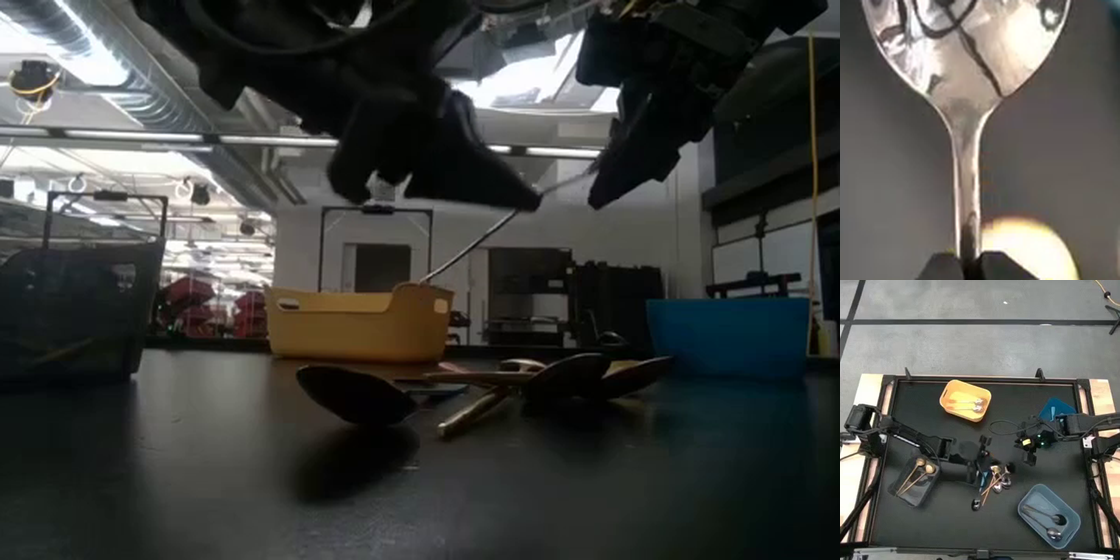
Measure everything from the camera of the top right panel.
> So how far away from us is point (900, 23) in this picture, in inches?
4.2 in
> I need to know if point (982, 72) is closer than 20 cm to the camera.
Yep
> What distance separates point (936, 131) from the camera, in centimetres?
27.9 cm
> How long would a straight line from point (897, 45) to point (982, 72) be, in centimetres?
1.6 cm
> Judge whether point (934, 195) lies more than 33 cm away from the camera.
Nope
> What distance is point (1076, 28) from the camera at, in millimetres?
284 mm
